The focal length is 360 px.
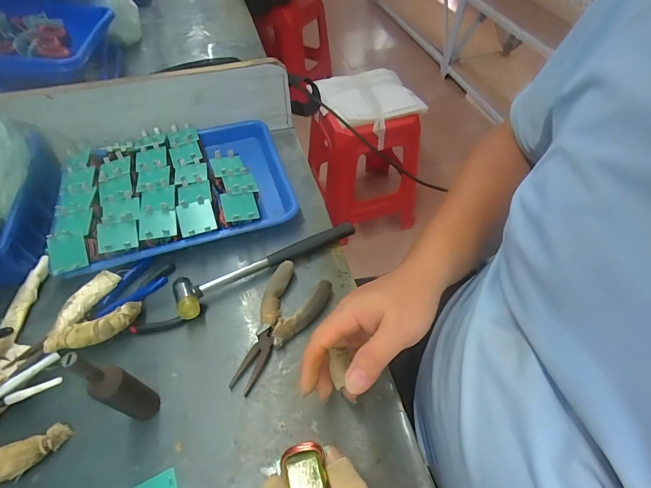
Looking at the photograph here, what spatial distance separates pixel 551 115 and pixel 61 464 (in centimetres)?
55.5

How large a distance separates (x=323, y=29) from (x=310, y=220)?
1.962 meters

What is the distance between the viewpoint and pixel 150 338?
427mm

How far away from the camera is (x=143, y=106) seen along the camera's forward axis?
22.56 inches

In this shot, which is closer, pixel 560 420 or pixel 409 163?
pixel 560 420

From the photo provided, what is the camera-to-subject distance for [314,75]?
2.126 m

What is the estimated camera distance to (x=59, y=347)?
394 millimetres

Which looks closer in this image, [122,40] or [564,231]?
[564,231]

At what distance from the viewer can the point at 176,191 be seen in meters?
0.520

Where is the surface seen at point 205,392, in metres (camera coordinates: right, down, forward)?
(-0.131, 0.163, 0.394)

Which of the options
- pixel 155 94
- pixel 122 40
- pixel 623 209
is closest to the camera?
pixel 623 209

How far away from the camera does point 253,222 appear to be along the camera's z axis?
49.2cm

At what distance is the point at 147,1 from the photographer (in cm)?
105.9

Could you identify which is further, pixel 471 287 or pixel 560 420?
pixel 471 287

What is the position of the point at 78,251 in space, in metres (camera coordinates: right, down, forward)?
(-0.308, 0.010, 0.449)

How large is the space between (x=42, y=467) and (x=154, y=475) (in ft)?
0.359

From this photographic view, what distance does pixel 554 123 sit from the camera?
296mm

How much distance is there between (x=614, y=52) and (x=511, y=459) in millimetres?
288

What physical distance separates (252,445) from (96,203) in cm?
38.2

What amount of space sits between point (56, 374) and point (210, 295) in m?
0.176

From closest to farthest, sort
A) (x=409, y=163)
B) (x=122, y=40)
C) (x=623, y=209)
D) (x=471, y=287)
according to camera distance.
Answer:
(x=623, y=209) < (x=471, y=287) < (x=122, y=40) < (x=409, y=163)

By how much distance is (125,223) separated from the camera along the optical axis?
47.4 centimetres

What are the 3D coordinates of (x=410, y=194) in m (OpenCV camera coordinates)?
(0.326, -0.188, 1.383)
